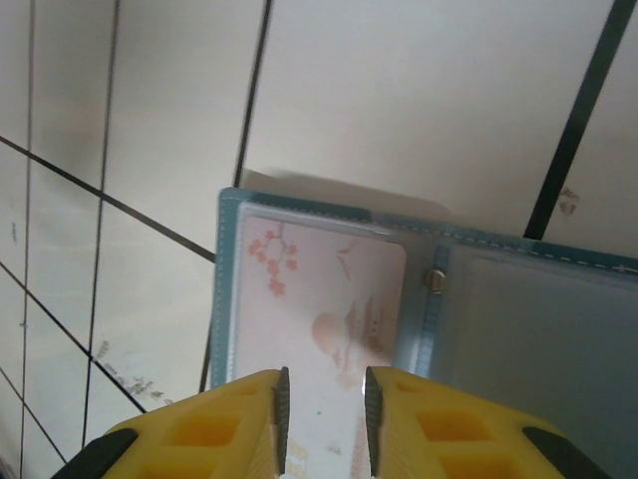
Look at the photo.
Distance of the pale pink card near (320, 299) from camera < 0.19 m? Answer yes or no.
Yes
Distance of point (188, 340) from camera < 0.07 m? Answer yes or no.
No
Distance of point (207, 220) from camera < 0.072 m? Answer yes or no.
No
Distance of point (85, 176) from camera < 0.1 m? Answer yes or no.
No
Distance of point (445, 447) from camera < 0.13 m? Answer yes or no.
Yes
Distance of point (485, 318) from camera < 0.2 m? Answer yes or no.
Yes
